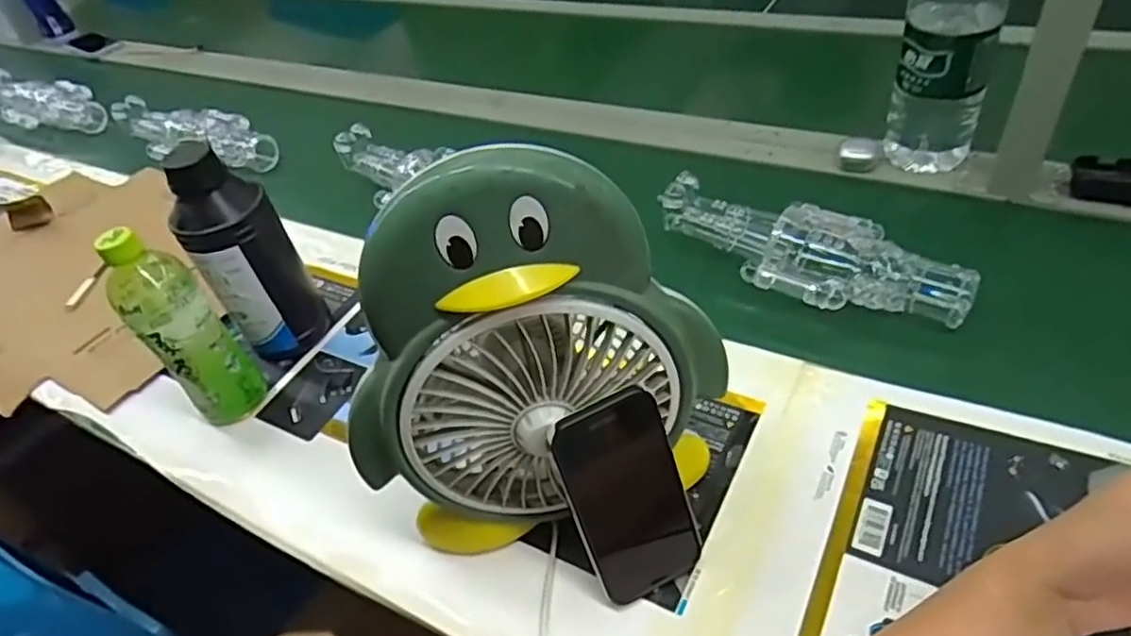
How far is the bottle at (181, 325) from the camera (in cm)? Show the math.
Edges: (103, 232), (253, 412)
True span ≈ 20.9 cm
Span in pixels = √((253 − 103)² + (412 − 232)²) = 234 px
Focal length ≈ 690 px
Distance = focal length × true span / span in pixels = 690 × 20.9 / 234 = 61.6 cm
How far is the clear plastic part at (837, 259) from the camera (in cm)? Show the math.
Edges: (663, 217), (975, 299)
True span ≈ 31.8 cm
Span in pixels = √((975 − 663)² + (299 − 217)²) = 323 px
Distance = focal length × true span / span in pixels = 690 × 31.8 / 323 = 67.9 cm
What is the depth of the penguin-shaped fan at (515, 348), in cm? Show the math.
Edges: (347, 441), (646, 240)
True span ≈ 23.9 cm
Span in pixels = √((646 − 347)² + (441 − 240)²) = 360 px
Distance = focal length × true span / span in pixels = 690 × 23.9 / 360 = 45.8 cm
